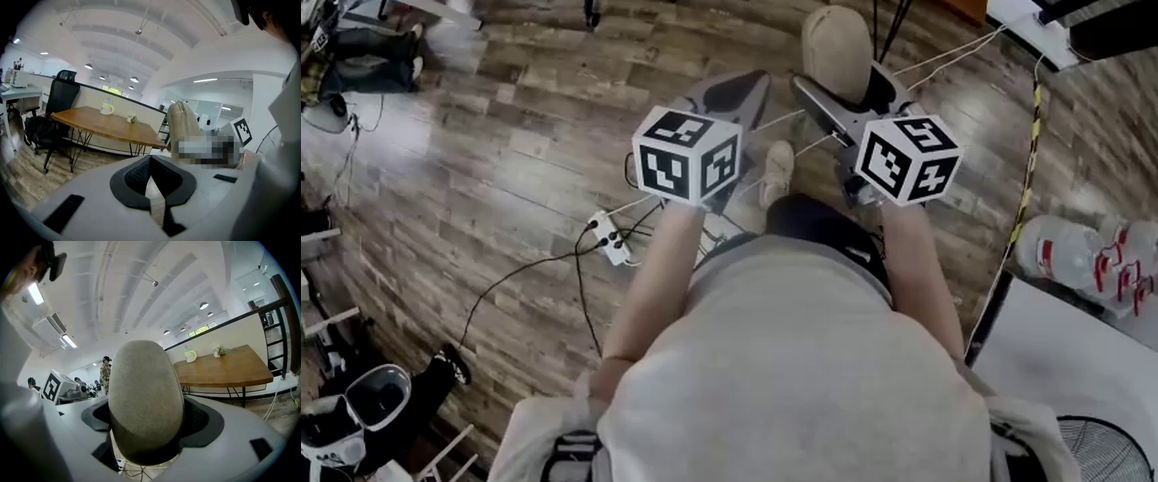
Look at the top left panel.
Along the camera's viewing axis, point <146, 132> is 764 millimetres out.
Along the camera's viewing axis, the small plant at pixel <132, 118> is 868 millimetres out.
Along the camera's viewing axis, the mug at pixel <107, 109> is 769 millimetres out.
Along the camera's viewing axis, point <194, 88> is 3303 millimetres out.
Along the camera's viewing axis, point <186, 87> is 3864 millimetres out.
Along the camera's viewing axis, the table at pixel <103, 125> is 524 millimetres out.
